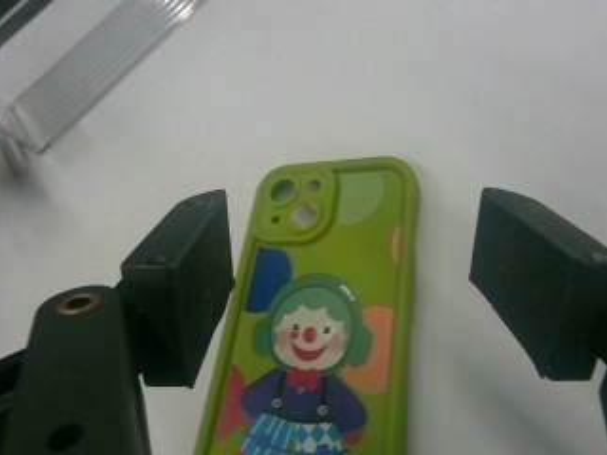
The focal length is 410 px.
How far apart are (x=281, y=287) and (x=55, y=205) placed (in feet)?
0.625

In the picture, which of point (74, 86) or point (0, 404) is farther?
point (74, 86)

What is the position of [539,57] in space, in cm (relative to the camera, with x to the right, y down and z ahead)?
(10.8, -7.8, 18.3)

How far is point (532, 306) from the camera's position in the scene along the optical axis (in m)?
0.081

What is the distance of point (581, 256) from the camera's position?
0.228 feet

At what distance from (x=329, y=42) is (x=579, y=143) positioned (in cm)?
14.9

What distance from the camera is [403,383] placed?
138 millimetres

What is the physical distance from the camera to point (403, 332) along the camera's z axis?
0.143 meters

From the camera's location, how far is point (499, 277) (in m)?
0.093

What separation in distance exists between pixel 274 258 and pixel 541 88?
0.139 metres

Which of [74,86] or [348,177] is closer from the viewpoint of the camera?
[348,177]

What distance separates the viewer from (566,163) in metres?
0.157

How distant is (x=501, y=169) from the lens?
0.546 ft

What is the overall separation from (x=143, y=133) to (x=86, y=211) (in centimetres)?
6.1

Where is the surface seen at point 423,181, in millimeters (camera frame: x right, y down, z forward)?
(53, -20, 179)

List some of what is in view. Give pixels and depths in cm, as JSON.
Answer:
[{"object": "green phone case", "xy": [321, 321], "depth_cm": 15.8}]

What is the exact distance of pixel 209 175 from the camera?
23.3cm

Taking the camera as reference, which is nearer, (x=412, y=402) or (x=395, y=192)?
(x=412, y=402)
